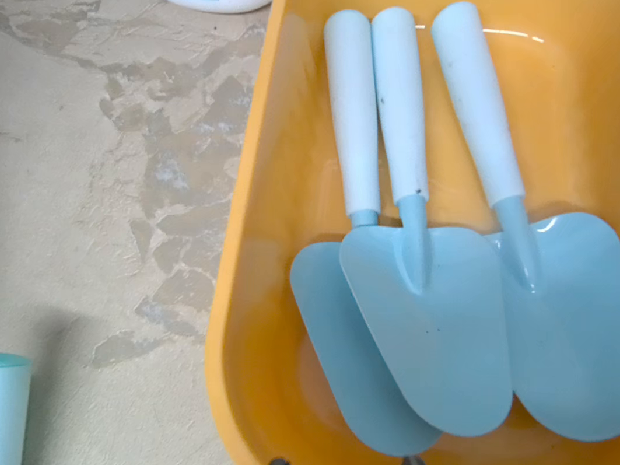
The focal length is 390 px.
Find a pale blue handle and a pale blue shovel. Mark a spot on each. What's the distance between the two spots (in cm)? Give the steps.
Pale blue handle: pixel (456, 28), depth ≈ 19.8 cm
Pale blue shovel: pixel (566, 283), depth ≈ 17.0 cm
Offset across the image ≈ 12.5 cm
Depth offset = 19.8 − 17.0 = 2.8 cm
Straight-line distance = √(offset across the image² + depth offset²) = √(12.5² + 2.8²) = 12.8 cm
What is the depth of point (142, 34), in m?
0.249
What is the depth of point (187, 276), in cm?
19.9
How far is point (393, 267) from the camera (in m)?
0.177
